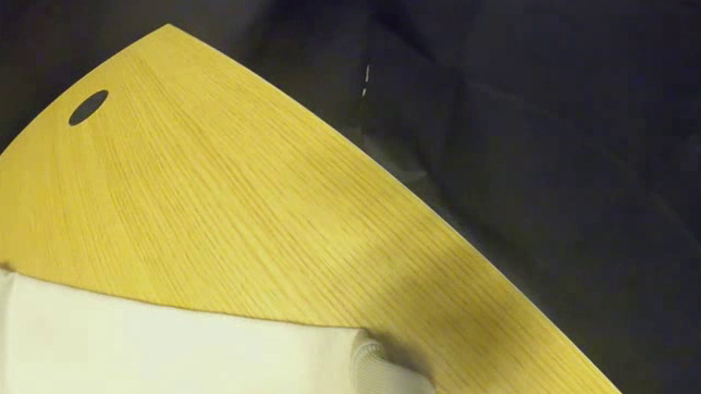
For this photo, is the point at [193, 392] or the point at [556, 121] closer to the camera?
the point at [193, 392]
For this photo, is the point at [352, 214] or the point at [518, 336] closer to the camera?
the point at [518, 336]
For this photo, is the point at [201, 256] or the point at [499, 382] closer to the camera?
the point at [499, 382]
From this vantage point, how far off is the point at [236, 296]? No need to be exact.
0.16 metres
